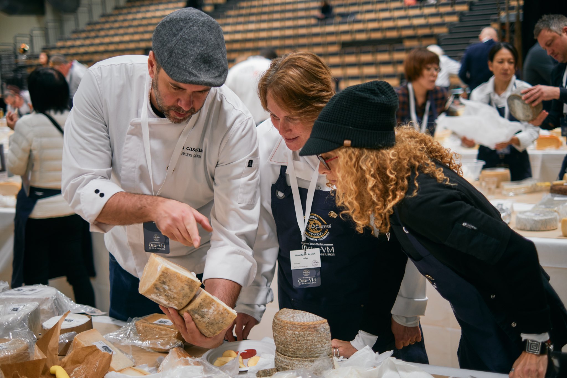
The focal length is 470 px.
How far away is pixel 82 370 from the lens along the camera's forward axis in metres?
1.05

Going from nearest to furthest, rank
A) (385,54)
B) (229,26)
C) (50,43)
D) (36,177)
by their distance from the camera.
1. (36,177)
2. (385,54)
3. (229,26)
4. (50,43)

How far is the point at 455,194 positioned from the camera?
3.41 feet

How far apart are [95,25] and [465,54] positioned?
15.3m

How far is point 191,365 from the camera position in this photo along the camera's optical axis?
1.07 metres

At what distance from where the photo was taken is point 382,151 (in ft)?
3.53

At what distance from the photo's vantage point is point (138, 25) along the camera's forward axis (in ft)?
51.1

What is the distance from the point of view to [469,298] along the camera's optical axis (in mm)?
1150

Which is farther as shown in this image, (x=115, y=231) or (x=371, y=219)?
(x=115, y=231)

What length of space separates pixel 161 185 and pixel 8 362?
62cm

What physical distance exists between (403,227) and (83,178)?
0.87 meters

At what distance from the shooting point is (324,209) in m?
1.47

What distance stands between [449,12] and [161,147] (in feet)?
35.3

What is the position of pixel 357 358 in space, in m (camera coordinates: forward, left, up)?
(1.10, -0.17, -0.40)

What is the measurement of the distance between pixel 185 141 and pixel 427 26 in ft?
34.1

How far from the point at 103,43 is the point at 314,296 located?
15891 millimetres

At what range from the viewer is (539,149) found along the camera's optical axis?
394 centimetres

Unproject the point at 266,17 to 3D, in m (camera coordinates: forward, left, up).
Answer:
(14.23, 0.52, 5.19)

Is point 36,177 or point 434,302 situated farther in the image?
point 36,177

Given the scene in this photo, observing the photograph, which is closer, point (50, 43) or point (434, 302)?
point (434, 302)

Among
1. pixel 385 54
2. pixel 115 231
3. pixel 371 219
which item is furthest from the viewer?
pixel 385 54

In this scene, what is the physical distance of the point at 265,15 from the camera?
14.3 m

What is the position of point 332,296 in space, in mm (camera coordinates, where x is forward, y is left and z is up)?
(1496, -155, -340)
